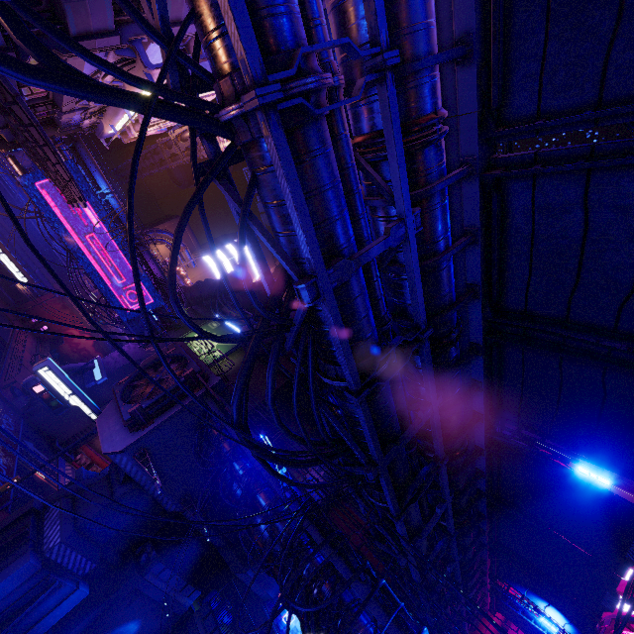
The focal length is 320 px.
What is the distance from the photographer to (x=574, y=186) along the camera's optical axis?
5980mm

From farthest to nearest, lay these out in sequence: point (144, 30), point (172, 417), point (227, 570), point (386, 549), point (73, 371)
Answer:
point (73, 371) → point (227, 570) → point (172, 417) → point (386, 549) → point (144, 30)

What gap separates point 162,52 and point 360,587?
471 inches

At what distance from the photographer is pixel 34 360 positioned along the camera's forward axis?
127ft

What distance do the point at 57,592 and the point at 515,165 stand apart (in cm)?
2454

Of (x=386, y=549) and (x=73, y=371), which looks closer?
(x=386, y=549)

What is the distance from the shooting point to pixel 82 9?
898cm

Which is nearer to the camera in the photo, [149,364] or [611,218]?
[611,218]

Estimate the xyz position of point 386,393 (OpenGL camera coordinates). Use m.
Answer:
(1.61, -1.77, -7.30)

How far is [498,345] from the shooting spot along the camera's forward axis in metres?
9.09

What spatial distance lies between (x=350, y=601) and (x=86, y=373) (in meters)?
29.3

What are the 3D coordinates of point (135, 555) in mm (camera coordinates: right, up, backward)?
(-10627, -13927, -18531)

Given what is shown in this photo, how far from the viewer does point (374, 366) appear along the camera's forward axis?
20.9 ft

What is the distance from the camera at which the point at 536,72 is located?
18.0 feet

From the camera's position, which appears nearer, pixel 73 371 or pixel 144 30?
pixel 144 30

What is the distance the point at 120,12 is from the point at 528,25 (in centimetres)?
1203

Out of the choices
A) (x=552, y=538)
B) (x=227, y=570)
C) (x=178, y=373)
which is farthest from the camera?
(x=227, y=570)

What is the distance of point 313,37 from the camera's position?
4852mm

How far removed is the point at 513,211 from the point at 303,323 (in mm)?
5219

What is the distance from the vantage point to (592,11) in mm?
4695

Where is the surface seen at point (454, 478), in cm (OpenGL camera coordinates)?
(484, -571, -1117)

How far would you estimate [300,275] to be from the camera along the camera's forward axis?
191 inches

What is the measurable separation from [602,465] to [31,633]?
79.5 ft
